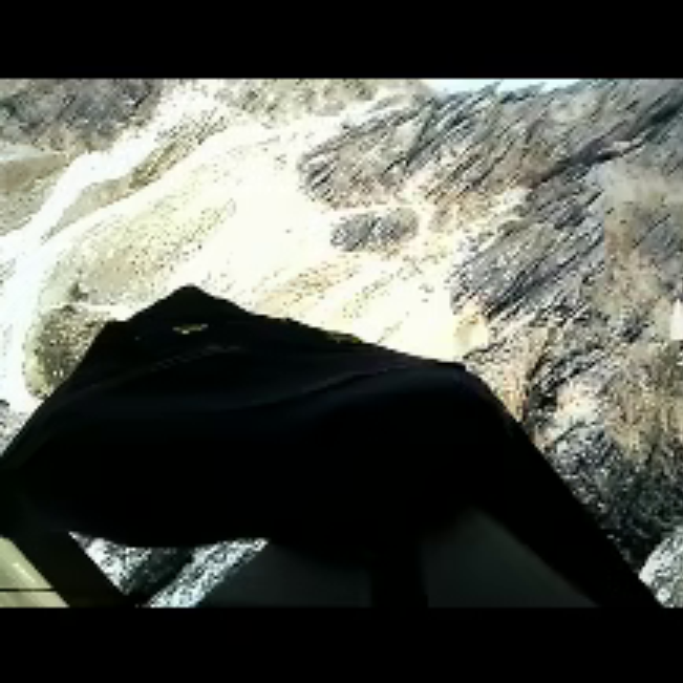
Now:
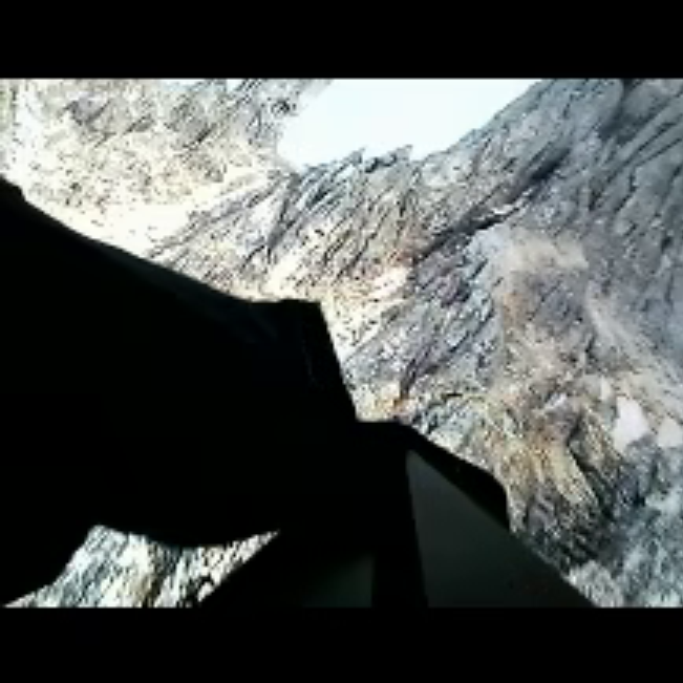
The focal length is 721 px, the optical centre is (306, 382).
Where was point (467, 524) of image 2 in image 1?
on the gripper
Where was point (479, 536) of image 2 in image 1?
on the gripper
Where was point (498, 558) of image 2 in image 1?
on the gripper
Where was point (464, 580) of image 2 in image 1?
on the gripper
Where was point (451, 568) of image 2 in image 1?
on the gripper
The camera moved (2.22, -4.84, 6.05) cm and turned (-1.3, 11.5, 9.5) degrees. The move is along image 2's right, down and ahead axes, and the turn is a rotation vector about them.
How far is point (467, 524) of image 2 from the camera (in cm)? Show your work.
Same point in image 1: it moves with the camera, so can't triangulate
Depth ≈ 12.5 cm
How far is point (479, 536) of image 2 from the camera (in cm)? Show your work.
Same point in image 1: it moves with the camera, so can't triangulate
Depth ≈ 12.1 cm
